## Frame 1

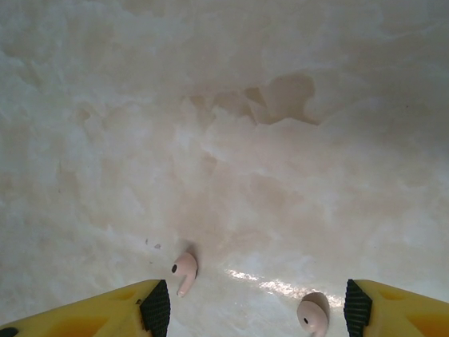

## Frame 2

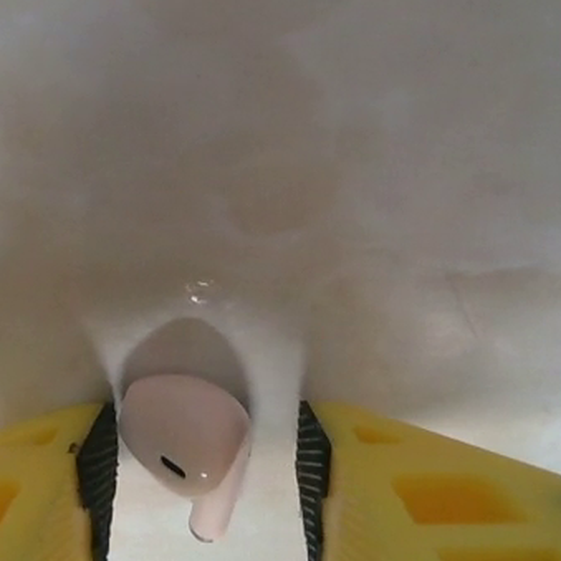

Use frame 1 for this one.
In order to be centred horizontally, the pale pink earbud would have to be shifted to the left.
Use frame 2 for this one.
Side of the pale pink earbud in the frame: left.
